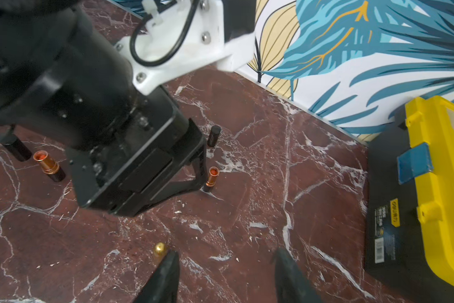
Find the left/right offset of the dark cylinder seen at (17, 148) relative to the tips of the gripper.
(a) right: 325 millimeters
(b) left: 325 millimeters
(b)
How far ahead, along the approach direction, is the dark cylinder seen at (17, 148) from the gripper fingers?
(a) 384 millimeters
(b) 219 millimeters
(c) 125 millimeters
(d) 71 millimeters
(b)
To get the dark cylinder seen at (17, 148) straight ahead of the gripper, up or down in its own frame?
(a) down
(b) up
(a)
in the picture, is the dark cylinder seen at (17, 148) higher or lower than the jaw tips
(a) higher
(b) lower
(a)
